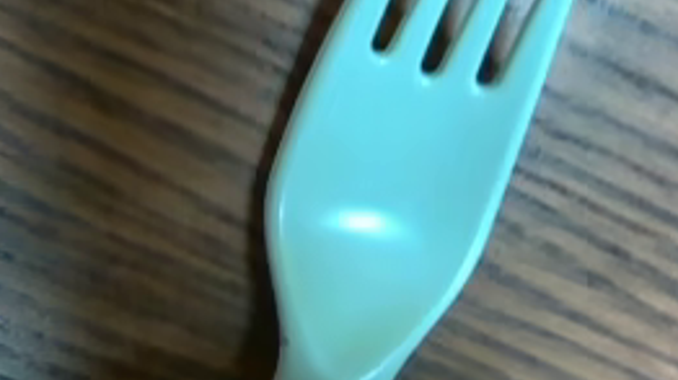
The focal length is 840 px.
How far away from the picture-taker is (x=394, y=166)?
9.6cm

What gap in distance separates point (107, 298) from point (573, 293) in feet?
0.18

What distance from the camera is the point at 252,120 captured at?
9.6 cm

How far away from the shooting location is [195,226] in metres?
0.10

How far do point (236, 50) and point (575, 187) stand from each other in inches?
1.70

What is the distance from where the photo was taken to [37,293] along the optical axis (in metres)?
0.10

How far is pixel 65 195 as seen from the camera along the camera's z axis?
3.75 inches

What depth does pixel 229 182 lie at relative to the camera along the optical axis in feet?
0.32

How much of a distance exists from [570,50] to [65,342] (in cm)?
6.9

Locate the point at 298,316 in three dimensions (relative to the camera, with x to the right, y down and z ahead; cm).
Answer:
(-0.5, 1.4, 9.7)

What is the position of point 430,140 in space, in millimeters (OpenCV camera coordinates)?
(10, -6, 96)

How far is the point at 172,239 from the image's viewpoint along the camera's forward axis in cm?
9.8

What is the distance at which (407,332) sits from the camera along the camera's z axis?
0.10m

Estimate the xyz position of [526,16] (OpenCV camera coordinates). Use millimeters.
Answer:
(21, -20, 97)

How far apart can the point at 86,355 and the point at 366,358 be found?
33 millimetres

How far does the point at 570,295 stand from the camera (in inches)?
4.17
